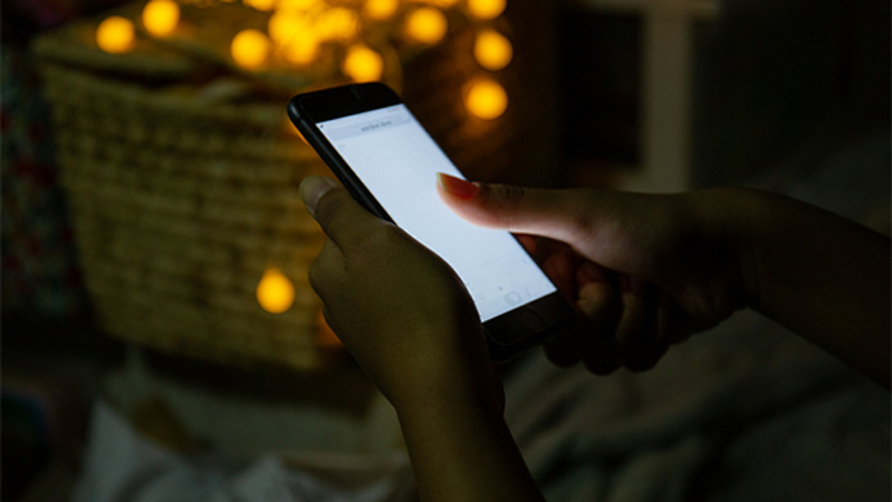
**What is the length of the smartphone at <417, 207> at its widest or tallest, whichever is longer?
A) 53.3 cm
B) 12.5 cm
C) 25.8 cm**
B

